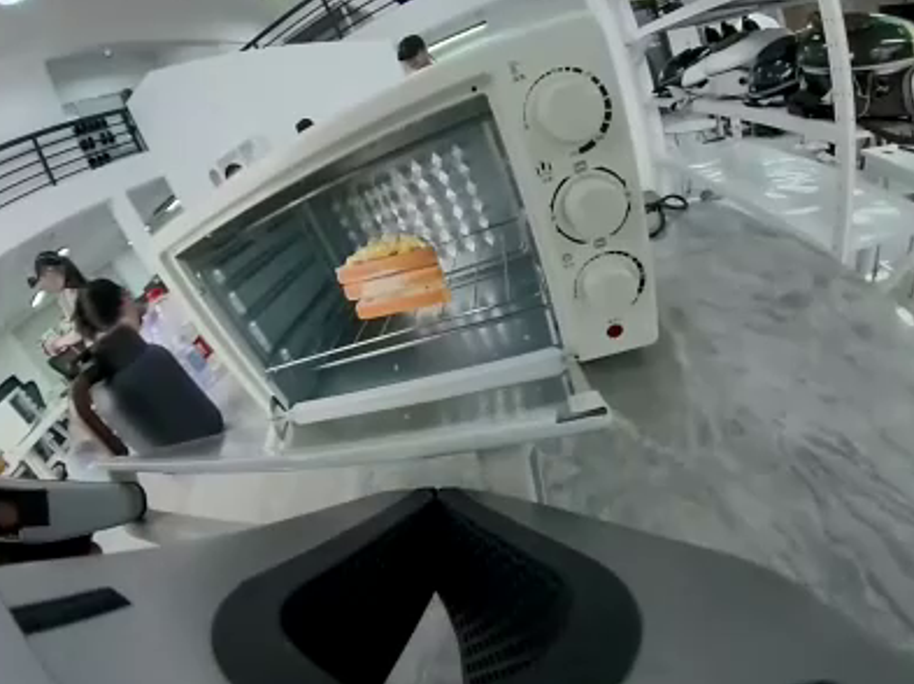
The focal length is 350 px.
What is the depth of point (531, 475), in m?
0.240
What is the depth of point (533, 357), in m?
0.306
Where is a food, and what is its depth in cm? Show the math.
Pixel: (394, 280)
Edges: (387, 235), (397, 314)
Span in the image = sqrt((397 - 387)^2 + (314 - 235)^2) = 80 px
Real span: about 7.7 cm
Distance = focal length * real span / span in the image = 350 * 7.7 / 80 = 33.7 cm
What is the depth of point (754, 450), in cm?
17.6
